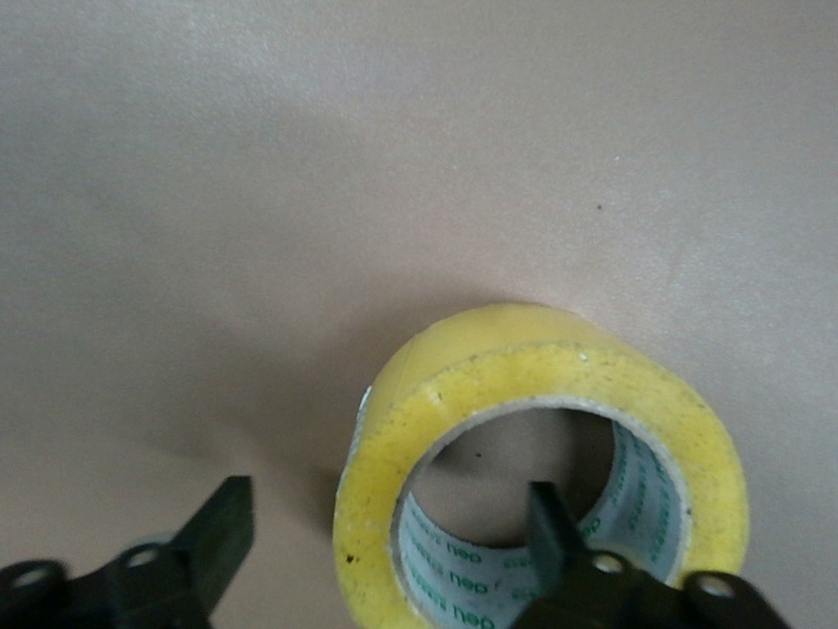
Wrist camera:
- Distance of the tape at (524, 380) from the gripper fingertips?
1. 14.2 cm
2. 7.7 cm
- 2
